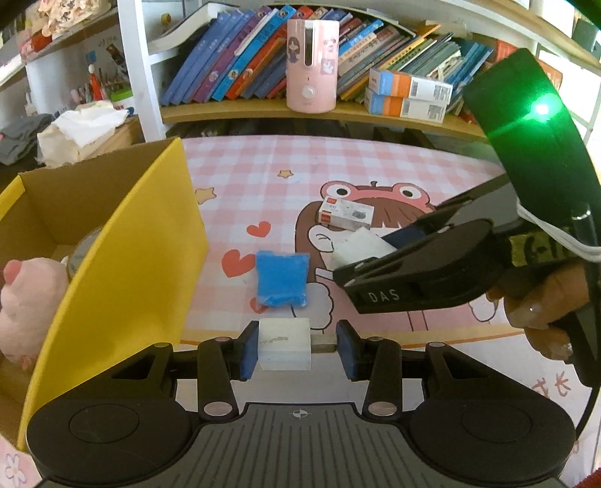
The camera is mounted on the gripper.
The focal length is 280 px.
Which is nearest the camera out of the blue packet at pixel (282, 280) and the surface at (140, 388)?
The surface at (140, 388)
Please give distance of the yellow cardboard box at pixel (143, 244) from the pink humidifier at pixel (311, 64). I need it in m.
0.366 m
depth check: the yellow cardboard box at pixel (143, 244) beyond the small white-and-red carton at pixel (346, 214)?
No
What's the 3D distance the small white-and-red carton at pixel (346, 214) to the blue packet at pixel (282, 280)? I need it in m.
0.101 m
